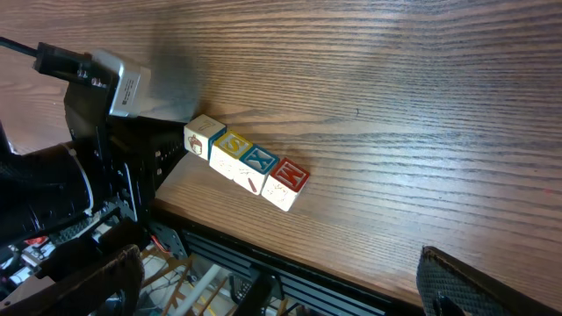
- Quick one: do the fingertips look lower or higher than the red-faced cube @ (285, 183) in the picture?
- Lower
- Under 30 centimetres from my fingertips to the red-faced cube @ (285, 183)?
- Yes
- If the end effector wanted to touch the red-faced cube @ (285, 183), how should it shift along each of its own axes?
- Right by 0.6 centimetres / down by 5.4 centimetres / forward by 14.7 centimetres
